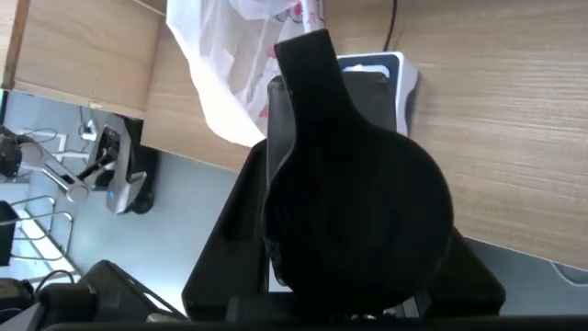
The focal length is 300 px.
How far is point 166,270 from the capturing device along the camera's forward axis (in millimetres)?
1742

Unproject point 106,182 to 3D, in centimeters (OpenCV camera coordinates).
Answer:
(-113.9, 11.6, 182.6)

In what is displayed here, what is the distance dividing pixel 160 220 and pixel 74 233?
1.236 m

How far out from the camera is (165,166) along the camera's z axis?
1864 millimetres

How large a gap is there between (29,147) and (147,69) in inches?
45.06

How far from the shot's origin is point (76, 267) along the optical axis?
241.9 cm

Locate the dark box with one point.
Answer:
[375, 94]

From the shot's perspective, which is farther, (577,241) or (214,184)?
(214,184)

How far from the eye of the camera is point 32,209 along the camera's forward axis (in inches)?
118.82

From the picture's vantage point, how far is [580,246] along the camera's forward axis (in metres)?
0.264

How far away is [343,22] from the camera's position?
0.429 metres

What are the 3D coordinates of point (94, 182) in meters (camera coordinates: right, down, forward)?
(-1.194, 0.114, 1.797)

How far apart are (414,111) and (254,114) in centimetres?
26.7

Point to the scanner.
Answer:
[396, 70]

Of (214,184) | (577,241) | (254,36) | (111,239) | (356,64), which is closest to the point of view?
(577,241)

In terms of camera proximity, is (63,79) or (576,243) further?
(63,79)

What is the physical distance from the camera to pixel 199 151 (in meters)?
0.590

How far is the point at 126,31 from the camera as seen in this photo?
685 mm

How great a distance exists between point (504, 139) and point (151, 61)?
2.477 ft
